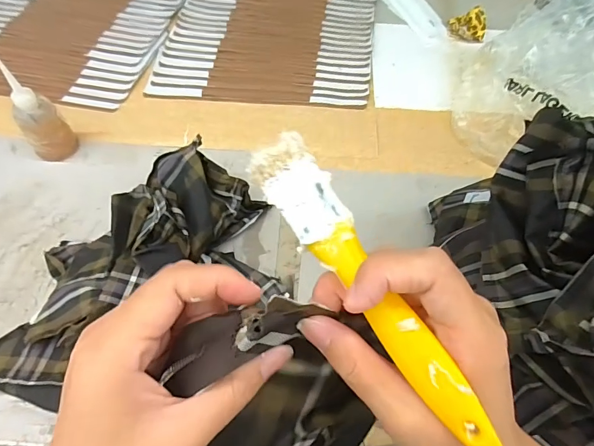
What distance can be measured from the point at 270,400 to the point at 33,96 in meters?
0.61

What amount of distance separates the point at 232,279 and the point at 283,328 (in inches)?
1.24

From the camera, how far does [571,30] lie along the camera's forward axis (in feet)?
2.12

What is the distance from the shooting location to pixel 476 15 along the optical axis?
83.1 centimetres

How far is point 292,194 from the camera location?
7.04 inches

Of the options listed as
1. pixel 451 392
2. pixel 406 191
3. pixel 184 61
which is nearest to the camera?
pixel 451 392

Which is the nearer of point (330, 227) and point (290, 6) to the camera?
point (330, 227)

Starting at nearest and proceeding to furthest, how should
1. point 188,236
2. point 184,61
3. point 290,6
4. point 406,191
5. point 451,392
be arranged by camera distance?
point 451,392, point 188,236, point 406,191, point 184,61, point 290,6

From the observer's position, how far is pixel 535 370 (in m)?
0.35

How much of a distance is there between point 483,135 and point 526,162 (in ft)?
0.97

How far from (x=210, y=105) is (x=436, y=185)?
0.43m

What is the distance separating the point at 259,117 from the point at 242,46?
0.644ft

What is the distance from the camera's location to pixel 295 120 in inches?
29.12

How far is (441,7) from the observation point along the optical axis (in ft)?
3.04

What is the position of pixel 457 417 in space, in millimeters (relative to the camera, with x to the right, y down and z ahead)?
(63, 76, 156)

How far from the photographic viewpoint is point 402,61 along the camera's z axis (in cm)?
83.4

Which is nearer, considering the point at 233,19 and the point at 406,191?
the point at 406,191

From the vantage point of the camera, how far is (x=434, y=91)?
2.636 feet

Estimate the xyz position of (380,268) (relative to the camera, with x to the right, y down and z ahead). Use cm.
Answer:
(3.2, 1.7, 15.3)

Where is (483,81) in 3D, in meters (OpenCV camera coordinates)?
(0.348, -0.264, 0.738)

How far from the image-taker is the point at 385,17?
91.8 centimetres

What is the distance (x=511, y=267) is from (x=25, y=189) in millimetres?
682

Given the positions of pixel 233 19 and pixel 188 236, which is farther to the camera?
pixel 233 19
